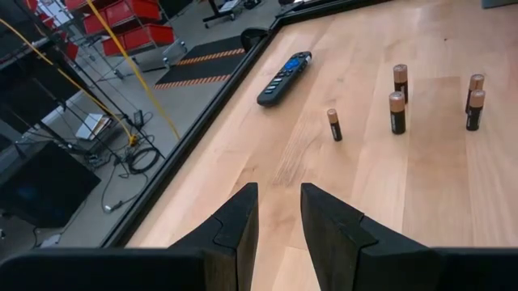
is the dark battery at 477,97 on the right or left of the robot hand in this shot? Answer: right
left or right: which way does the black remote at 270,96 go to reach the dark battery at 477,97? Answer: right
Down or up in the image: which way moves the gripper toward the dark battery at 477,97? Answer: up
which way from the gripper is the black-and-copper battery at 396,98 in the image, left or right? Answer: right
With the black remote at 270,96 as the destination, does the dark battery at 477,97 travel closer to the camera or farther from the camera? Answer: farther
